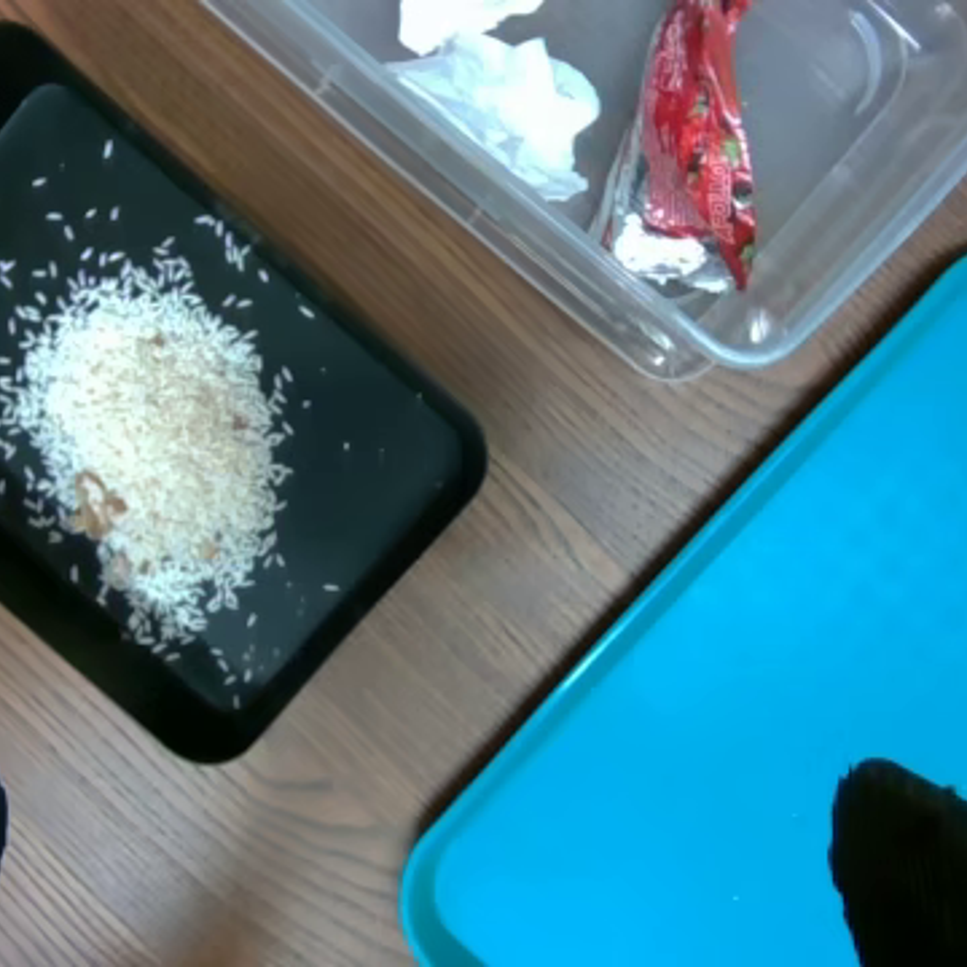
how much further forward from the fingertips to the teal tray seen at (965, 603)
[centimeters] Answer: around 24.6 centimeters
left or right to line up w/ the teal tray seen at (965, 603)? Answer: right
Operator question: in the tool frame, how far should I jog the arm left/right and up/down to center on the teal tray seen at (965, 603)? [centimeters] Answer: right 23.6 centimeters, then down 13.9 centimeters
